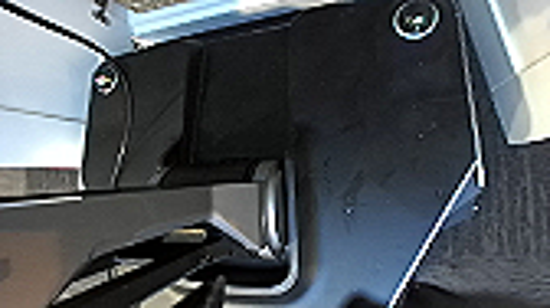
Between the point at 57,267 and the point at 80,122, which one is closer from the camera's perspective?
the point at 57,267

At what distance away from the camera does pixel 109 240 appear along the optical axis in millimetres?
156

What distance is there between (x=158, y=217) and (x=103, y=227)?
4.2 cm

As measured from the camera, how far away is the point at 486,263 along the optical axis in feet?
1.861

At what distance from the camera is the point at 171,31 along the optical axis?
2.567 feet

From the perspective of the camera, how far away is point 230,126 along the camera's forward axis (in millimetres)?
490

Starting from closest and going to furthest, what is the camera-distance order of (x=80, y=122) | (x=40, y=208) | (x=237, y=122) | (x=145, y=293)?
(x=40, y=208), (x=145, y=293), (x=237, y=122), (x=80, y=122)

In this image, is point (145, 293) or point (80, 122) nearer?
point (145, 293)

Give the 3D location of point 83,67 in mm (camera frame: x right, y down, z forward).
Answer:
(-422, -205, 654)

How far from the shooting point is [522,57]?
1.368 ft

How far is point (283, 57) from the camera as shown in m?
0.495

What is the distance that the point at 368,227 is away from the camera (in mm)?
368

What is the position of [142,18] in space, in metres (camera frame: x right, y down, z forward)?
(-0.344, -0.382, 0.785)

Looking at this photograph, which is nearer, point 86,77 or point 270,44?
point 270,44

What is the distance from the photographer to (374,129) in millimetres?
387

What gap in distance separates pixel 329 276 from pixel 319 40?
1.113 feet

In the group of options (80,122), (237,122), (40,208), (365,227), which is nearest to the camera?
(40,208)

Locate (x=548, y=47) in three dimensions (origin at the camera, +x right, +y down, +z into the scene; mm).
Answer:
(364, -141, 367)

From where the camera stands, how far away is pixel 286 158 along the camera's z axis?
377 millimetres

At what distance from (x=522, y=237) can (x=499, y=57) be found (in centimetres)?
35.1

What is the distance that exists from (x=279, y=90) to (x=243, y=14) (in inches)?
14.23

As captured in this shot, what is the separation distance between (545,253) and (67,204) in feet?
2.494

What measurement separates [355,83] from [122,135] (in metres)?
0.418
